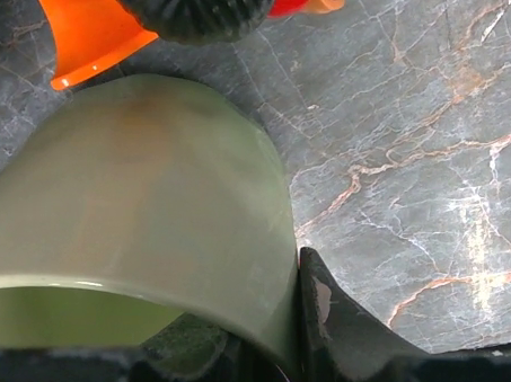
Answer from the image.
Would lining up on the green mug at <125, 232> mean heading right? no
